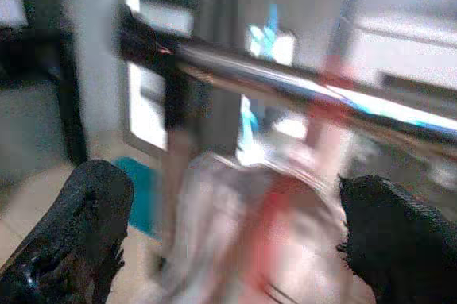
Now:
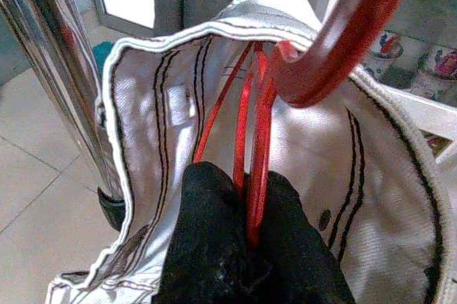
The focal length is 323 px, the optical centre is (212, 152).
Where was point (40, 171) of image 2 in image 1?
hidden
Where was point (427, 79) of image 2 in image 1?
hidden
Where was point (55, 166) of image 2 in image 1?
hidden
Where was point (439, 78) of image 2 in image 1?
hidden
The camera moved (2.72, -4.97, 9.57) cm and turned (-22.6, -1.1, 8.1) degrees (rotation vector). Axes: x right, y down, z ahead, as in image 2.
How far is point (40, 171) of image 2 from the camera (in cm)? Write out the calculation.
Match in image 1: hidden, so can't triangulate
Estimated depth ≈ 96.6 cm
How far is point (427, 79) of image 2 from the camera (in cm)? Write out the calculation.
Match in image 1: hidden, so can't triangulate
Estimated depth ≈ 60.9 cm
